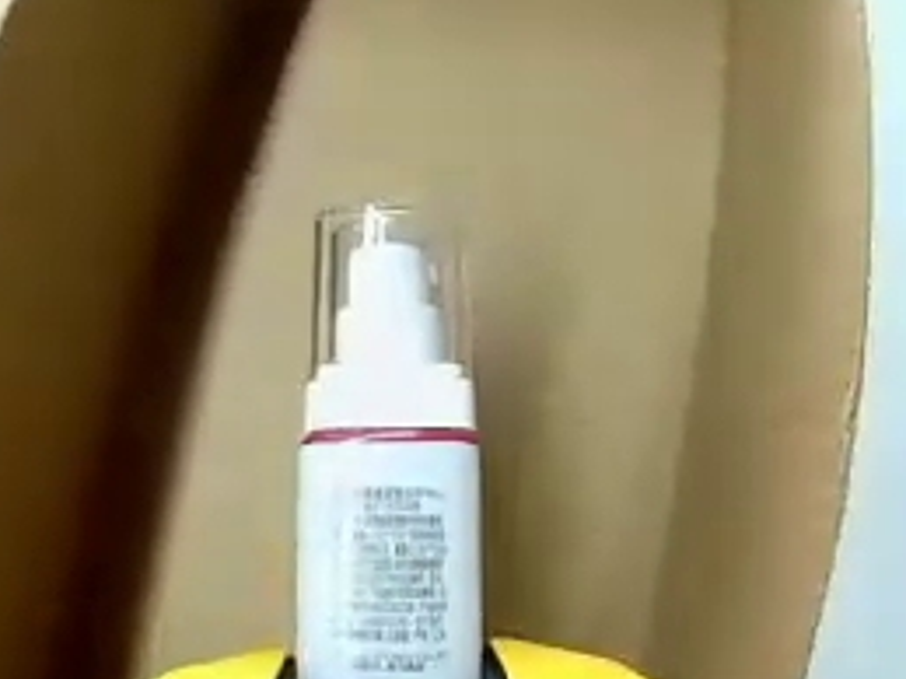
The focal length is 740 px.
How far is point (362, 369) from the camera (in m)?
0.113
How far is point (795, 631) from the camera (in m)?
0.088
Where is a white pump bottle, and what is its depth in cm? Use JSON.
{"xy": [386, 607], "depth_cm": 9.9}
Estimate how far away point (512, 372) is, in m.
0.187
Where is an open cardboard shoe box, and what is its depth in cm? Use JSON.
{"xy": [806, 124], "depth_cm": 12.3}
